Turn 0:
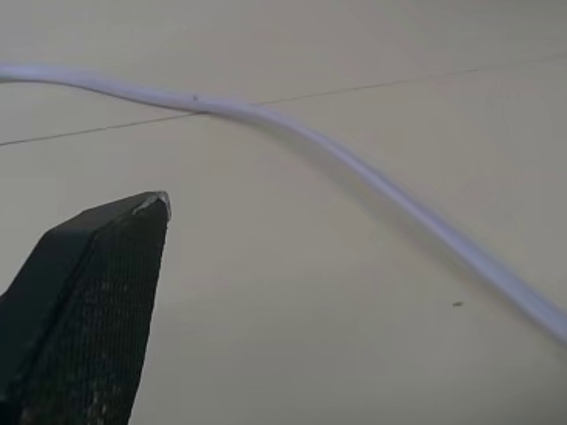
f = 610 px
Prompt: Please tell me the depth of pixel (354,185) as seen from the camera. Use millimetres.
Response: 185 mm.

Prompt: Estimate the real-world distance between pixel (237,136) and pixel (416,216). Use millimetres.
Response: 73 mm.

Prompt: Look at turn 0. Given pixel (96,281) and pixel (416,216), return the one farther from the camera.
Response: Pixel (416,216).

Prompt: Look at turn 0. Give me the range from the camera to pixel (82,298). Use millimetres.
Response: 72 mm.

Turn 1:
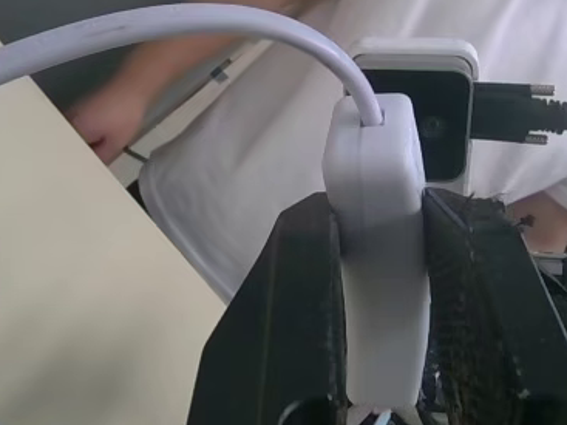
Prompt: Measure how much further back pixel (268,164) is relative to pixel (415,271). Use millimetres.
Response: 556 mm.

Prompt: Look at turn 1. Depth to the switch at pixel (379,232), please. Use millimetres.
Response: 92 mm.

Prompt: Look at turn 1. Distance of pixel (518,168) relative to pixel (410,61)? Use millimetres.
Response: 538 mm.

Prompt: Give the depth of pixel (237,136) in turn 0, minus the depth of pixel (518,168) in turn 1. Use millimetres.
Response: -460 mm.

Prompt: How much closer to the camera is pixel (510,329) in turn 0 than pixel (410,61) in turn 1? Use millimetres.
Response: 40 mm.

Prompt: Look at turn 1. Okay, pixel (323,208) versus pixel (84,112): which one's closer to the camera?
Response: Pixel (323,208).

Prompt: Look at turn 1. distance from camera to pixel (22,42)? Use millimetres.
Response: 70 mm.

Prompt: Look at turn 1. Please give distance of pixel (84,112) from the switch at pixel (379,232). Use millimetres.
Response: 585 mm.

